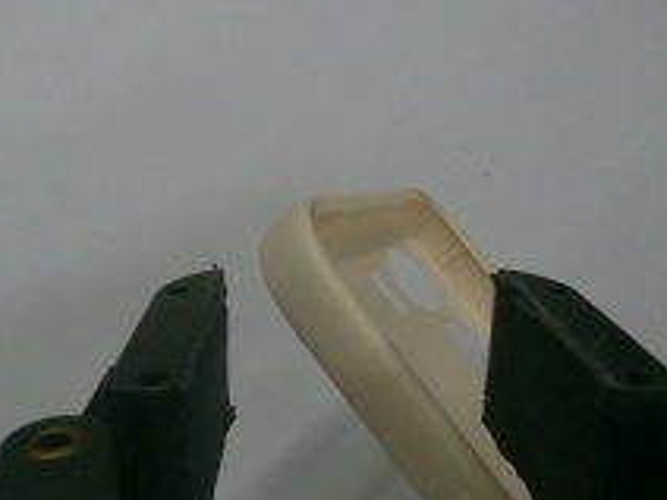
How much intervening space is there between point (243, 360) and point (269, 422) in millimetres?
22

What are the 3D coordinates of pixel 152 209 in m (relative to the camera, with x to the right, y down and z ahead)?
(-0.065, -0.015, 0.245)

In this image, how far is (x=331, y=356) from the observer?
11.2 cm

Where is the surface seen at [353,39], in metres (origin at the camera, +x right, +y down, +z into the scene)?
(0.009, -0.098, 0.322)

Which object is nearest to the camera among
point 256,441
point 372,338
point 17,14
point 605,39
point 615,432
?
point 615,432

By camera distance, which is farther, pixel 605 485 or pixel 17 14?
pixel 17 14

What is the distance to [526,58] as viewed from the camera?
0.347 m

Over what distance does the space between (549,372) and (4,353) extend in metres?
0.174

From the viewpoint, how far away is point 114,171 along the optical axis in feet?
0.816

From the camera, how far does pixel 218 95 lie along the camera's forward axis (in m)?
0.282

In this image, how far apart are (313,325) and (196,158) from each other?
162 mm

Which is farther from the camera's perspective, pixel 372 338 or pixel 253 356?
pixel 253 356

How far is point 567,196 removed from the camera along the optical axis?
301mm

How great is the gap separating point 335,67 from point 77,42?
0.110 metres

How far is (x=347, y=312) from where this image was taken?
0.371 ft

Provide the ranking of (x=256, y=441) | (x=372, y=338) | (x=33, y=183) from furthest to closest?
(x=33, y=183) → (x=256, y=441) → (x=372, y=338)

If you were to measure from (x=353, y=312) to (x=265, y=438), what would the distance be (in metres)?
0.112

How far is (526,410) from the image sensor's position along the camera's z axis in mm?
92

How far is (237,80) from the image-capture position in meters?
0.289

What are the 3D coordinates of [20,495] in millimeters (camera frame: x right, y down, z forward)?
(-27, 21, 58)

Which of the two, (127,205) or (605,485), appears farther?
(127,205)

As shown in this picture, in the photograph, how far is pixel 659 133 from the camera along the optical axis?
34.1 cm

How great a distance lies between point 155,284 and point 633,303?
0.187 metres
